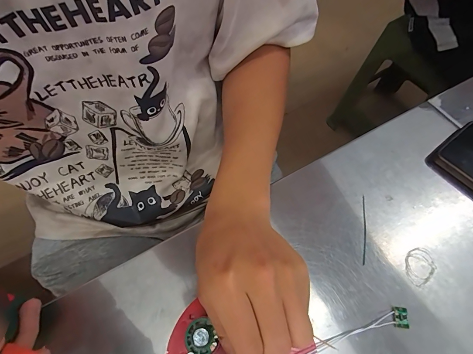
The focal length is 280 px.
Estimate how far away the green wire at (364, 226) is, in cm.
28.6
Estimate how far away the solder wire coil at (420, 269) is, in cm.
26.7
